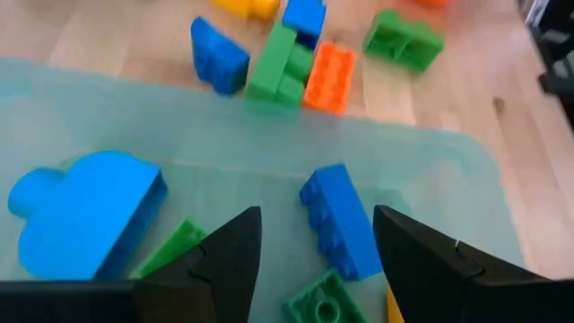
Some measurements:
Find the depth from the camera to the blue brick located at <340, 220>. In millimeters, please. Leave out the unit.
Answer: 163
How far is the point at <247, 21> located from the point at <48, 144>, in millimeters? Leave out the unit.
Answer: 177
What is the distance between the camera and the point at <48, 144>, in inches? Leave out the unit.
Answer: 6.1
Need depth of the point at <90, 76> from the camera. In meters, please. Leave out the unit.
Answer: 0.127
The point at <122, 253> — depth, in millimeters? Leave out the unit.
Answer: 149
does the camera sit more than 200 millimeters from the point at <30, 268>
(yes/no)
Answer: No
